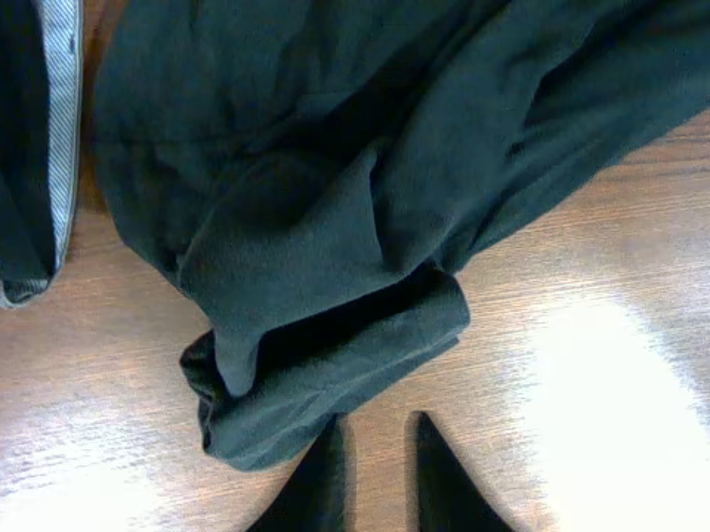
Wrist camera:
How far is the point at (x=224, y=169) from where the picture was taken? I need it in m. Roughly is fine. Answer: 0.28 m or so.
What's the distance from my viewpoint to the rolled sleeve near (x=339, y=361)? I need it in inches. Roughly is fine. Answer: The depth is 10 in.
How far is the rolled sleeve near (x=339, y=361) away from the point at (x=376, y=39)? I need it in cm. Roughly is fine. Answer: Somewhere around 18 cm.
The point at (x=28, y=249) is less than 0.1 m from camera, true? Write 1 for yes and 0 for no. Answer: 0
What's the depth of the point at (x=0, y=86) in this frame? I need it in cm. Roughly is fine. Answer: Depth: 25 cm.
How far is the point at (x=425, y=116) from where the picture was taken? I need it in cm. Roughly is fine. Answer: Maybe 26 cm.
